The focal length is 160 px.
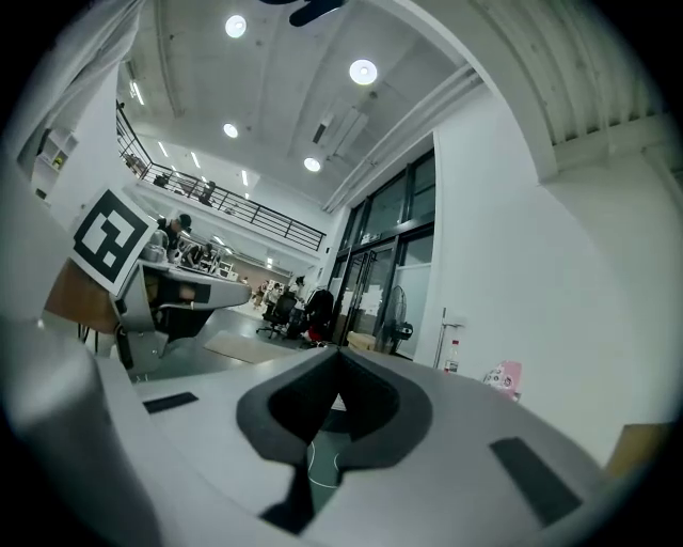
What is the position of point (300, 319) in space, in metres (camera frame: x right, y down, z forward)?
(-1.091, 1.257, 4.017)

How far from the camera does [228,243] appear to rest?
5942 mm

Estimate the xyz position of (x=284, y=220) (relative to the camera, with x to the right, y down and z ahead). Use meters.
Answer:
(-2.082, -1.815, 5.468)

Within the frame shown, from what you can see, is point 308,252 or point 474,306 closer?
point 474,306

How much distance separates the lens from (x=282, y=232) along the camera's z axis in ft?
17.830

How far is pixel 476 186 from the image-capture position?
128.5cm

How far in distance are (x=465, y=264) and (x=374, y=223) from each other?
2876 millimetres

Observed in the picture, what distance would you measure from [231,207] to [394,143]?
5.574m

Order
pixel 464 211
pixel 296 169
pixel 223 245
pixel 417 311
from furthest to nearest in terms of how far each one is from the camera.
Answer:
pixel 223 245 > pixel 296 169 > pixel 417 311 > pixel 464 211

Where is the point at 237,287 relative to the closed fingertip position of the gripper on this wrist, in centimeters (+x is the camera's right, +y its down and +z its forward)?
(-10.5, -3.5, 4.9)

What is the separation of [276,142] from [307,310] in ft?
17.248

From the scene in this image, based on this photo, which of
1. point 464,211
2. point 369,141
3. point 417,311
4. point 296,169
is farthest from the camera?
point 296,169

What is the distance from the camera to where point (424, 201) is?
8.316 feet

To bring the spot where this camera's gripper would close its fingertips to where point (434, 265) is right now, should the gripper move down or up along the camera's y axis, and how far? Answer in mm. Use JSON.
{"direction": "up", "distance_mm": 113}

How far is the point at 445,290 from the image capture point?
1.351 meters

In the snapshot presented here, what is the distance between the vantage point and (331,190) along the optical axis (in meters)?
5.578

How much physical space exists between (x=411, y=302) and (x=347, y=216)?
4.059 m

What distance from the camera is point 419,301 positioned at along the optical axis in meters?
1.915

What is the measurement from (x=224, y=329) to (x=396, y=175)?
203.84 inches

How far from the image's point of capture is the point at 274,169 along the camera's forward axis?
5070 millimetres

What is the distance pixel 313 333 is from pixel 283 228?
384.7 centimetres

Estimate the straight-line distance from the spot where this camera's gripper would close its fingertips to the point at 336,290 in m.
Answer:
4.121

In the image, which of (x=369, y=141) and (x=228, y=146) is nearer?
(x=369, y=141)

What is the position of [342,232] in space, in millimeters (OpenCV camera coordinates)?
(-20, -1269, 5177)

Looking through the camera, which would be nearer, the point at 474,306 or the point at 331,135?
the point at 474,306

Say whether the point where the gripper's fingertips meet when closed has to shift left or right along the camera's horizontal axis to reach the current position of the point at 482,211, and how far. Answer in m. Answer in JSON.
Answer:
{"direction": "right", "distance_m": 1.324}

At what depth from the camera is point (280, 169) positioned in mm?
5063
